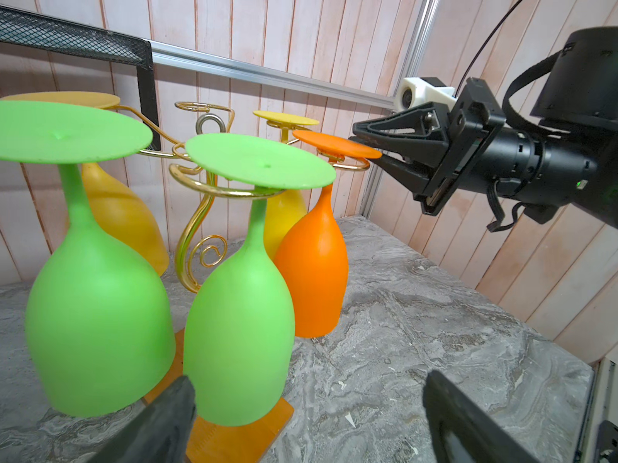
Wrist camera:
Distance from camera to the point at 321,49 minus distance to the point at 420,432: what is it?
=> ~272 mm
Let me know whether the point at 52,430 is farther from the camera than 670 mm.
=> No
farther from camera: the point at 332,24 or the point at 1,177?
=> The point at 332,24
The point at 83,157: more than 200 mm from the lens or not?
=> No
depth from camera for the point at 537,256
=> ~655 mm
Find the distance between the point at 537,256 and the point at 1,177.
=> ~1086 mm
